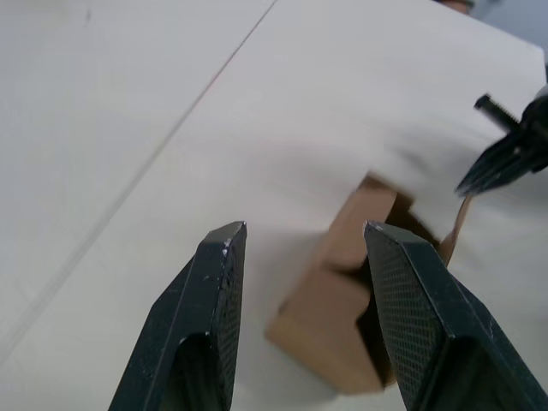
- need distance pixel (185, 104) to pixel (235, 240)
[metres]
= 0.280
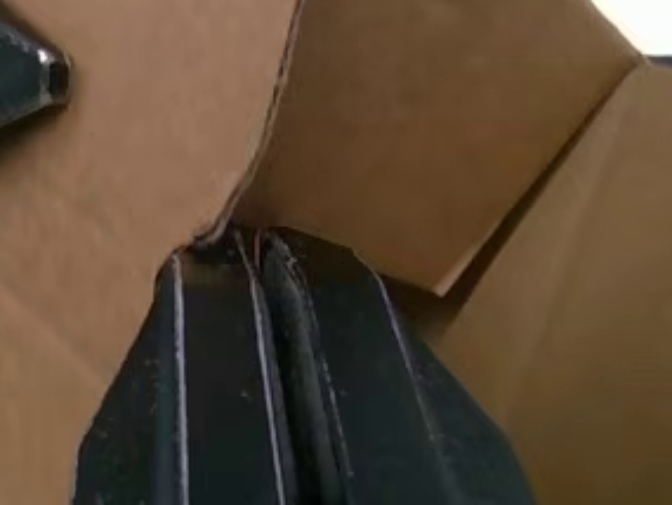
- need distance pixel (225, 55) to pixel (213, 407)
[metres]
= 0.037
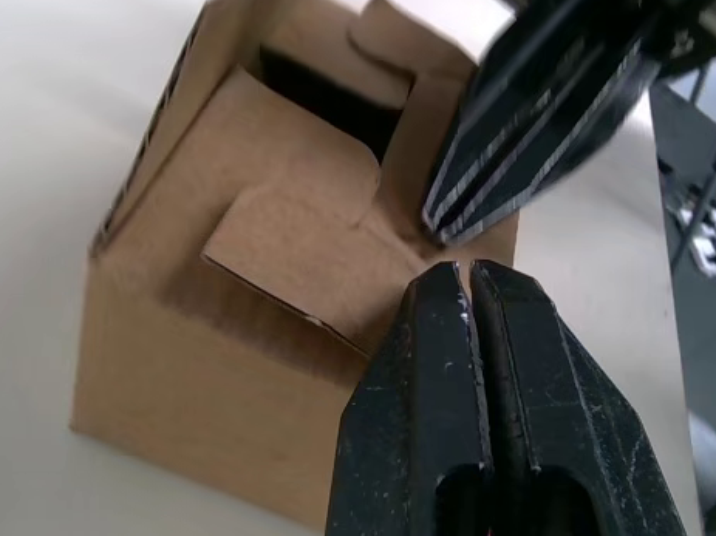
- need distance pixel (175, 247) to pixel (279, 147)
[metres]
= 0.027
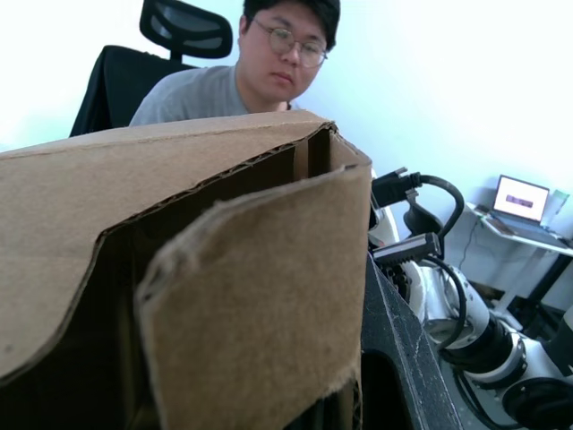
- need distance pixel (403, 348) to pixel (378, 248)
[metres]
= 0.161
